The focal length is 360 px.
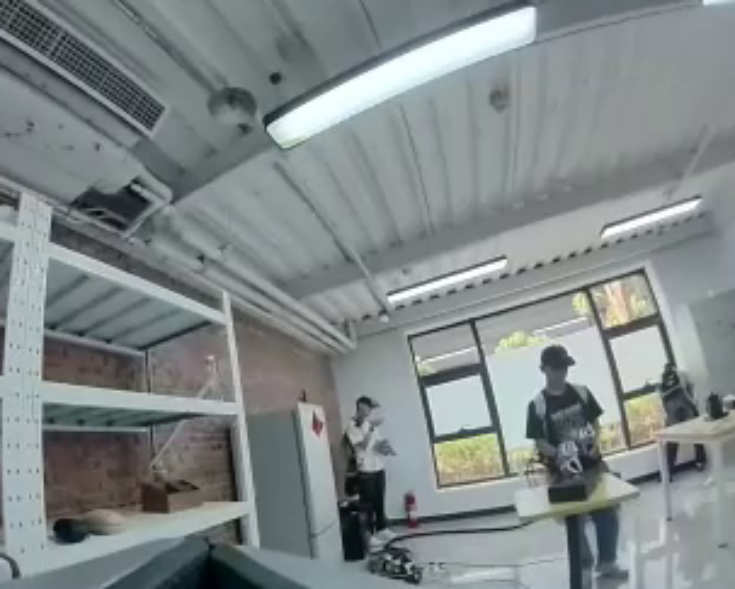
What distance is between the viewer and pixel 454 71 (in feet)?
4.878

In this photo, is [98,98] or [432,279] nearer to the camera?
[98,98]

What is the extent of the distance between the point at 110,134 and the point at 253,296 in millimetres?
1690

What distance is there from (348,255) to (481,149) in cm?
144.1

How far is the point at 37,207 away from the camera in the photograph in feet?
2.358

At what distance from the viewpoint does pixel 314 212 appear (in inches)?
106.68

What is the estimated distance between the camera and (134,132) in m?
1.312

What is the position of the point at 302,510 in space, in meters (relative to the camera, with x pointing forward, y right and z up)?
(1.911, -0.308, -1.252)

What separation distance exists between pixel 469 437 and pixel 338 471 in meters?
1.744

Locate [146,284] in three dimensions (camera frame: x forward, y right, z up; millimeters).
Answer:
(1086, -724, 56)

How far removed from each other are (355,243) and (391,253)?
1.233 ft

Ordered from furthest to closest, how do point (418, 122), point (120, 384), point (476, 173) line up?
point (476, 173) → point (418, 122) → point (120, 384)

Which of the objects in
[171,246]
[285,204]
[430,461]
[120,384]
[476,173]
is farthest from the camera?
[430,461]

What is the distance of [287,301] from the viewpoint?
3080mm

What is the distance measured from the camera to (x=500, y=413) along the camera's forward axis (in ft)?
15.454

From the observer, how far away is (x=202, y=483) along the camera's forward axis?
71.71 inches

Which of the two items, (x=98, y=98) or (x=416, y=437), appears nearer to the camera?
(x=98, y=98)

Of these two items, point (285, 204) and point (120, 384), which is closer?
point (120, 384)

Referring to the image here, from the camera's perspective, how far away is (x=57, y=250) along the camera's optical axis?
0.775 m

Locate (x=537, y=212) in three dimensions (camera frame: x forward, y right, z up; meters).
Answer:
(3.295, 1.450, 0.704)

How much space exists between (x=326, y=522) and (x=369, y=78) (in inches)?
91.63

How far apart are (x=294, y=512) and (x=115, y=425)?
120.0 cm

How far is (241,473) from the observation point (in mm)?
1263
